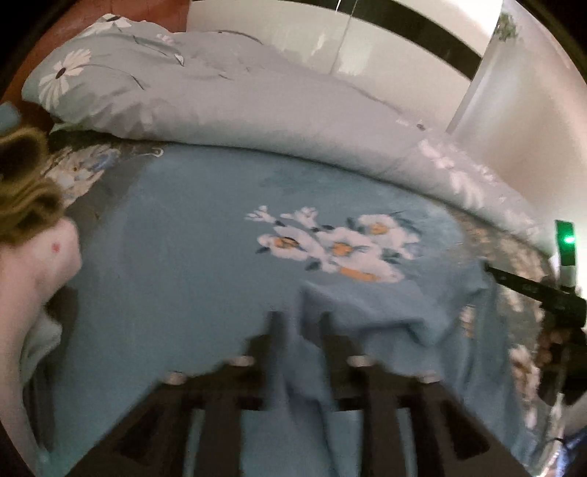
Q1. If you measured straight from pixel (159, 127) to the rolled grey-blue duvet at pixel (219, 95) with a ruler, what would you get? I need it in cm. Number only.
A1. 13.9

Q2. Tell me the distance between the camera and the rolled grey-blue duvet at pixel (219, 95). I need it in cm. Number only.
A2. 34.2

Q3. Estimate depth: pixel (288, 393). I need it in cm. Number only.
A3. 14.9

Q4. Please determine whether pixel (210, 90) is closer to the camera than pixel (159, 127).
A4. Nope

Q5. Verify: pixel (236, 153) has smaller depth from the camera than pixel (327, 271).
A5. Nope

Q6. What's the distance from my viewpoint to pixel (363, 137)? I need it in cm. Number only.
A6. 35.6

